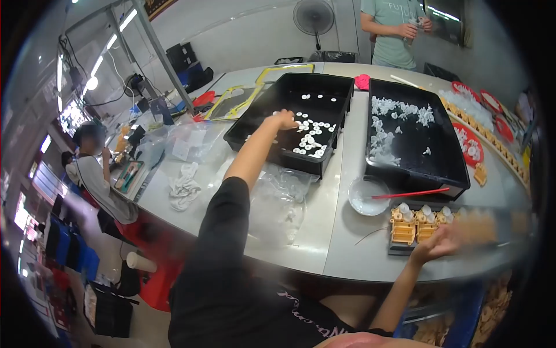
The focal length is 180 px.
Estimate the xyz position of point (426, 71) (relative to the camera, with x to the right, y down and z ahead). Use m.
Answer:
(1.457, -0.940, 0.984)

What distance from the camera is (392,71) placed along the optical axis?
2.588 ft

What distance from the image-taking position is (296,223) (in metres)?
0.441

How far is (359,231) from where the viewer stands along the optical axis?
385 mm

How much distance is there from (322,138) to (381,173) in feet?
0.853

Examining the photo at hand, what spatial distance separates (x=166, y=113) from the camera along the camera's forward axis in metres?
0.921

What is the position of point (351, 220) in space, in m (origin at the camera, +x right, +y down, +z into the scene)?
(0.202, 0.124, 0.410)

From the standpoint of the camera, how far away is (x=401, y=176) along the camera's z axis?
341mm

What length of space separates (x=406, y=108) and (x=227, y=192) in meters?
0.770

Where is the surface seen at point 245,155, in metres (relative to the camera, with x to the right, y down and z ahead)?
(-0.056, -0.035, 0.379)

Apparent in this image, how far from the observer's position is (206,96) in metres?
1.023

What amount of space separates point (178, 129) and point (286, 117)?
0.528m

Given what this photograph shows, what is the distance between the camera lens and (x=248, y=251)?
40.7 cm

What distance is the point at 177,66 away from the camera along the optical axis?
79.95 inches

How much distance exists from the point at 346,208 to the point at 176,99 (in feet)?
3.764

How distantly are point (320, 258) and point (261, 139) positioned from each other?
1.022ft

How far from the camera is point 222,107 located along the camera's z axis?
89.9 cm

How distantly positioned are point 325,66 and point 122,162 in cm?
147.0
